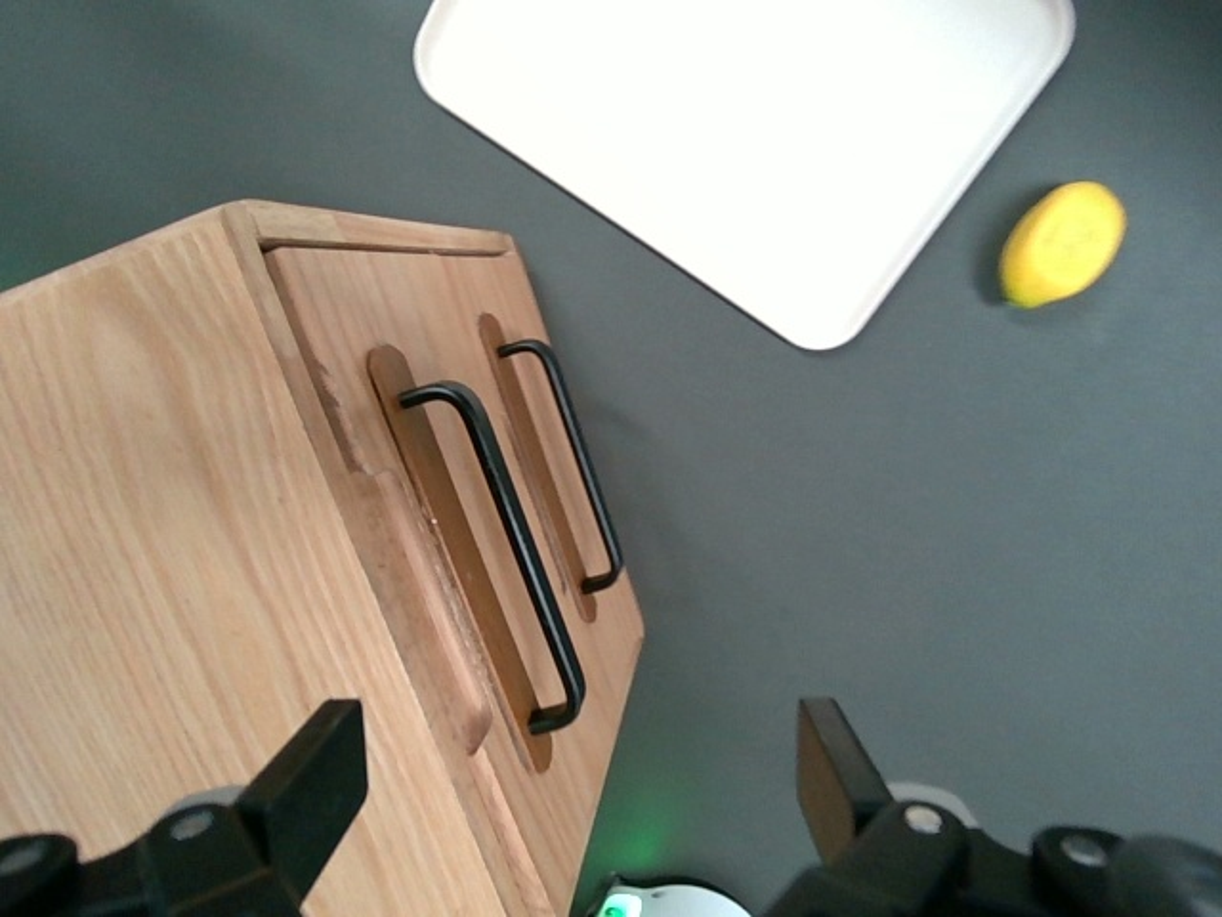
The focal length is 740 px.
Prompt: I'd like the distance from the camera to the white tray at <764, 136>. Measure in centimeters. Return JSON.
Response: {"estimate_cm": 50.4}

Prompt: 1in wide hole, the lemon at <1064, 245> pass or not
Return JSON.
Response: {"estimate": false}

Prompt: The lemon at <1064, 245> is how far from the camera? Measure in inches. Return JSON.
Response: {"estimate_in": 18.1}

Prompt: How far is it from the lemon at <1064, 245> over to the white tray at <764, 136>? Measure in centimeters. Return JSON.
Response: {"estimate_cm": 20.5}

